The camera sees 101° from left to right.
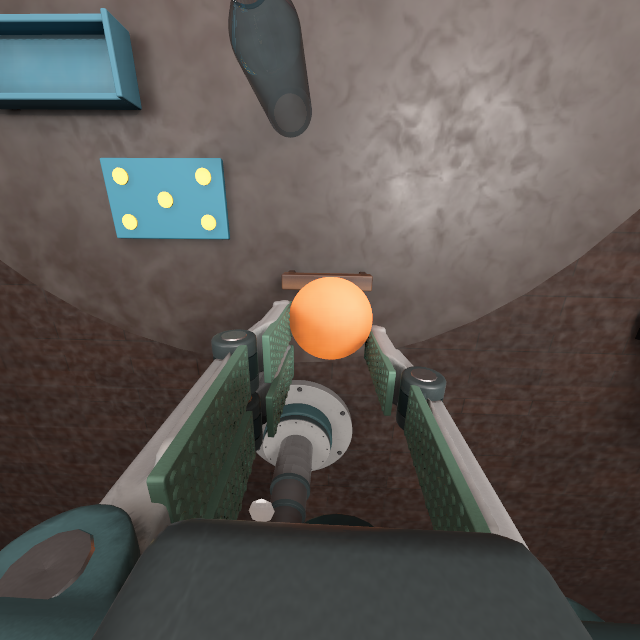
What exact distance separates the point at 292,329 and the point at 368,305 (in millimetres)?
53

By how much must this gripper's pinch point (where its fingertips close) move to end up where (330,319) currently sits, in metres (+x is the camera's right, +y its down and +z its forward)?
(0.001, -0.023, -0.003)

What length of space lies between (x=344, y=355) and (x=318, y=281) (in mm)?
53

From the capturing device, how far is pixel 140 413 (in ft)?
4.68

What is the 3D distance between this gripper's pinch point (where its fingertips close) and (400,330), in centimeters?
26.2

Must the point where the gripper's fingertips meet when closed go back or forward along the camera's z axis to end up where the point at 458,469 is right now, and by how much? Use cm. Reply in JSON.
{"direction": "back", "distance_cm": 9.9}

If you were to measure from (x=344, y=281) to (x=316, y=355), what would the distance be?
53 millimetres

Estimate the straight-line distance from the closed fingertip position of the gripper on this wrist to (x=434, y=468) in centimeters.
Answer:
9.9

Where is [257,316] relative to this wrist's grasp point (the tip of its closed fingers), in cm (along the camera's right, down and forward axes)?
(-10.4, -2.8, 23.4)

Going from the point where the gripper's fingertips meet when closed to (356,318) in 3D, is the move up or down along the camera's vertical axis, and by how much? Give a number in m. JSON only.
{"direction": "up", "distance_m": 0.024}

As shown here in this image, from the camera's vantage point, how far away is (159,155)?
1.122 feet

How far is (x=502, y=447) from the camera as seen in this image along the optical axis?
4.663 ft

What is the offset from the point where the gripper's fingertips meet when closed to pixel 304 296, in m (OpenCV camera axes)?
(-0.016, -0.038, -0.003)

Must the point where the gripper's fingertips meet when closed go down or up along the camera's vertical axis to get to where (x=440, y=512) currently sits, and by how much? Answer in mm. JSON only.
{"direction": "down", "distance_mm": 34}

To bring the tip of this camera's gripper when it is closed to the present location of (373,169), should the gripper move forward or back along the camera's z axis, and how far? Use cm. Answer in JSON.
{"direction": "forward", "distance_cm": 16.5}

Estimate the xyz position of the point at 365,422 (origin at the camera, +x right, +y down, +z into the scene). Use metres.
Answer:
(0.243, 0.548, 1.398)

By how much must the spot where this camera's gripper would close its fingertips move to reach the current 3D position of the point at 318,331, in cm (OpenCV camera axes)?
(-0.7, -1.5, -0.1)

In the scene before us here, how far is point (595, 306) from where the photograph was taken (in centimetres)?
116.3

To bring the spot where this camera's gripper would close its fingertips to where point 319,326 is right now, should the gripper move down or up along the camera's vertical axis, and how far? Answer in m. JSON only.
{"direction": "up", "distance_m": 0.019}

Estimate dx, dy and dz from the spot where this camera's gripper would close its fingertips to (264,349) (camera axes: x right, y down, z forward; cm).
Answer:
(-3.3, -0.9, -4.8)
